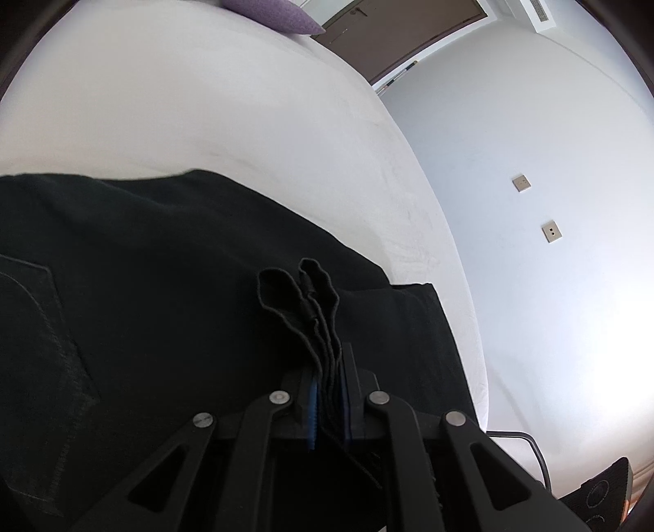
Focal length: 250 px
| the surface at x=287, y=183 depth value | 209 millimeters |
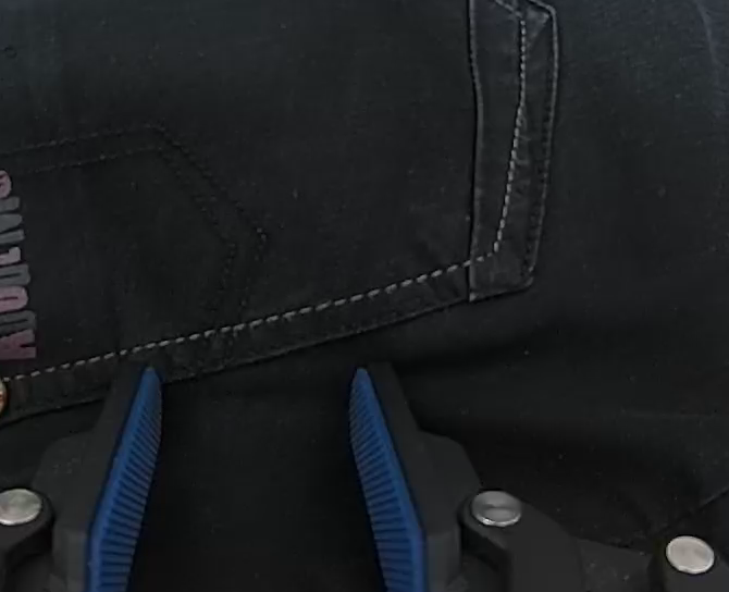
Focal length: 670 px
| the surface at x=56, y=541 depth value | 72 millimeters |
